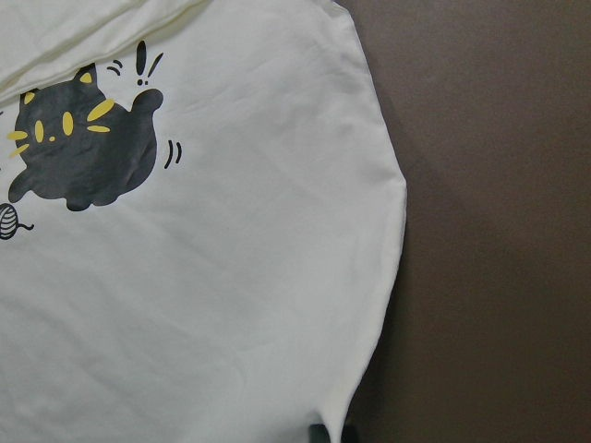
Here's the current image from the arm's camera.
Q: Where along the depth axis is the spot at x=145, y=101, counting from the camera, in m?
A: 0.330 m
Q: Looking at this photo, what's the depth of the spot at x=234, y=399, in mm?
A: 287 mm
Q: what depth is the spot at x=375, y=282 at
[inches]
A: 10.5 in
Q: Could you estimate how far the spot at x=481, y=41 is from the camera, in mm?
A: 270 mm
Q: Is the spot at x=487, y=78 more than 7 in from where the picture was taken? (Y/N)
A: Y
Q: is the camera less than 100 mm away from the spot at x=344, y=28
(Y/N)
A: N
